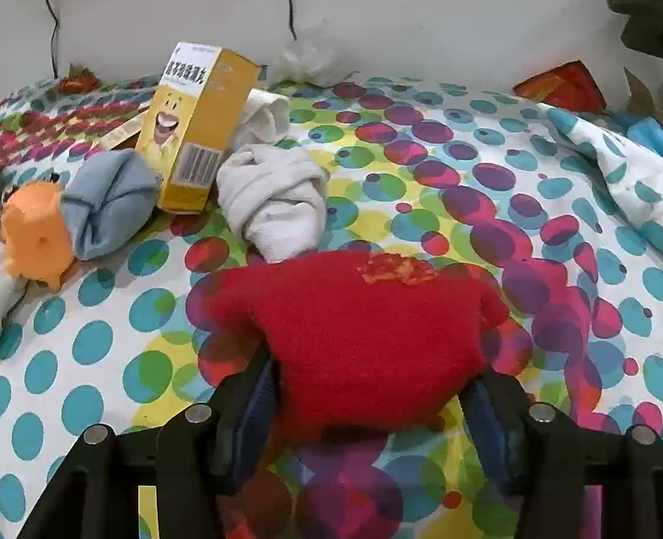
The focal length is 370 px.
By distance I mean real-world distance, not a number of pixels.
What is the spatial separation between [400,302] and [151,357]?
109mm

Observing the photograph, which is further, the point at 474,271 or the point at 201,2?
the point at 201,2

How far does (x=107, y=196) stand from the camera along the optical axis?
14.5 centimetres

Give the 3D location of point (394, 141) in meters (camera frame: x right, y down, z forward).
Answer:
(0.041, -0.084, 0.230)

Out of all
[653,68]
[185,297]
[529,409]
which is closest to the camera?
[529,409]

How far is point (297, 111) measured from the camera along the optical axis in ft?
0.857

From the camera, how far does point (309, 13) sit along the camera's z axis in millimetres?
272

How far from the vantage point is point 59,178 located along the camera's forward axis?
232 millimetres

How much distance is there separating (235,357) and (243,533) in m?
0.069

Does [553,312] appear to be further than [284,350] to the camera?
Yes

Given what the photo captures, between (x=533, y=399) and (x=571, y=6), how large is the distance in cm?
31.2

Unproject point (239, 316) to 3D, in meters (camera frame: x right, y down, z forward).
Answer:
(-0.029, 0.015, 0.114)

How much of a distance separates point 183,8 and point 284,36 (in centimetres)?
11.7

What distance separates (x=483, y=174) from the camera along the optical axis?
0.207 metres

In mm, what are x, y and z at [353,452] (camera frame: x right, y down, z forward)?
(6, 63, 116)

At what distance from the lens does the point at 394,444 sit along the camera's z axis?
117 millimetres

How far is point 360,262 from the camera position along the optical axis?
118 millimetres

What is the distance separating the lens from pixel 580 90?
0.246 metres

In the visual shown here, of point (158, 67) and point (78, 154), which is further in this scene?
point (158, 67)

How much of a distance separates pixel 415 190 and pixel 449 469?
0.478 feet

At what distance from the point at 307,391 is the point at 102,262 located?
152 millimetres

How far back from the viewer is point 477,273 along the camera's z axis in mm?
160

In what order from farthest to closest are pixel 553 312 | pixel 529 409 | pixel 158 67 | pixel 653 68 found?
pixel 158 67 > pixel 653 68 > pixel 553 312 > pixel 529 409
